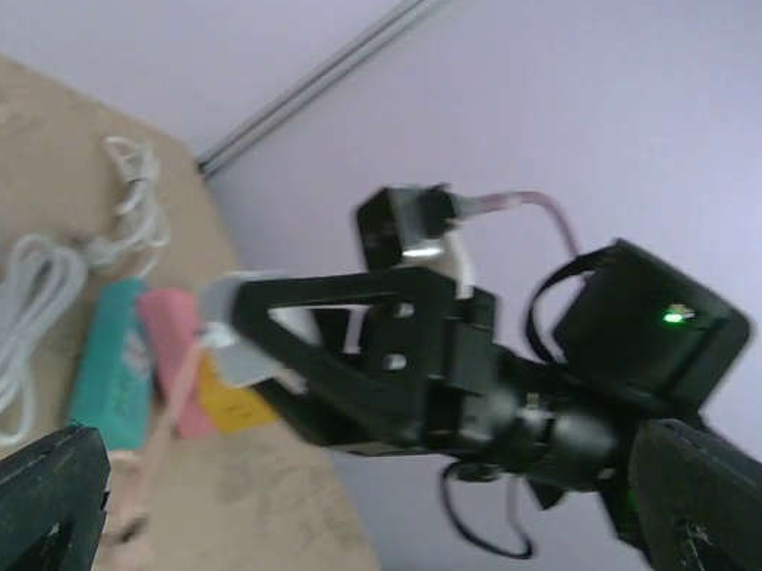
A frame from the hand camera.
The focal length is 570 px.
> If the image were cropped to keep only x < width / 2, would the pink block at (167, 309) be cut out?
No.
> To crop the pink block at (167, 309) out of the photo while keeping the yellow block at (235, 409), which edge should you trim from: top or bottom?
Top.
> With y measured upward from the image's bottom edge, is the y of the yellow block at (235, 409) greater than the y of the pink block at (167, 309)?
No.
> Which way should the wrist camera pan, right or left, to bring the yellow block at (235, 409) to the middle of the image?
Left.
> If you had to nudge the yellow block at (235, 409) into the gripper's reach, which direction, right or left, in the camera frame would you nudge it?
Right.
